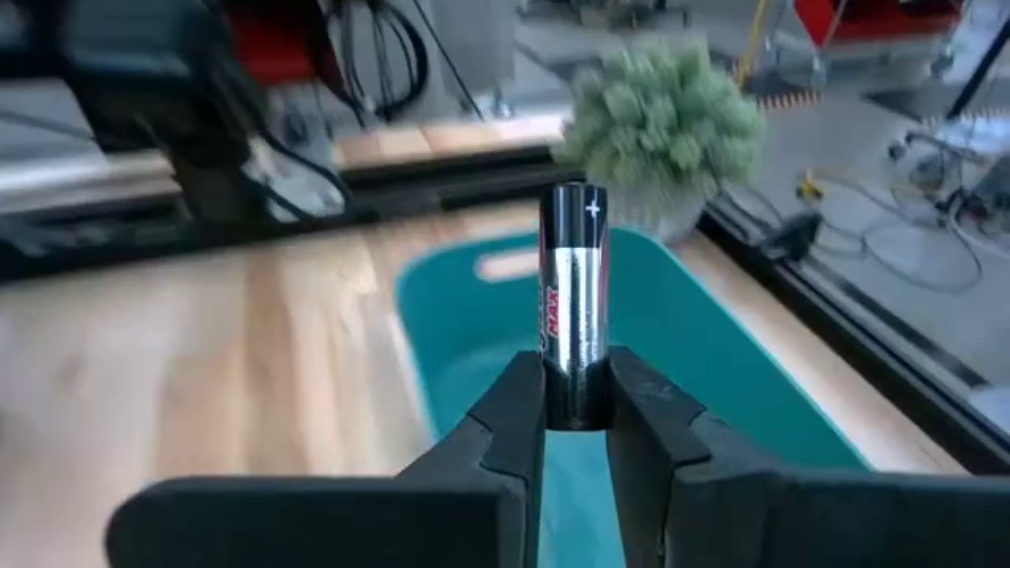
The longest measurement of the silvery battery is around five centimetres.
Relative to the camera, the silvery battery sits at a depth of ten centimetres.
